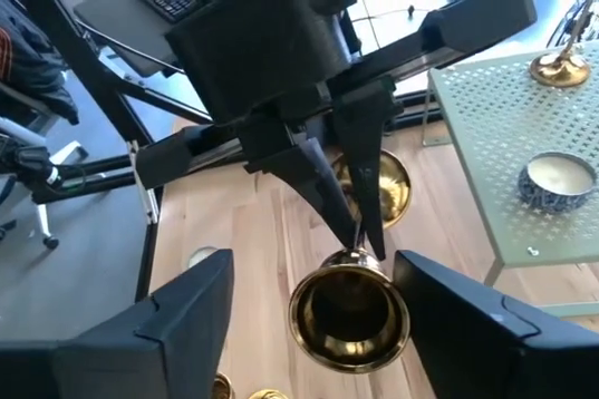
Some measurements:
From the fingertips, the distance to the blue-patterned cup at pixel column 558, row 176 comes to 36 centimeters.
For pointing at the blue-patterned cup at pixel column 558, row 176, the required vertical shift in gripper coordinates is down.
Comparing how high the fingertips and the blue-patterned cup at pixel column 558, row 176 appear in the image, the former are lower.
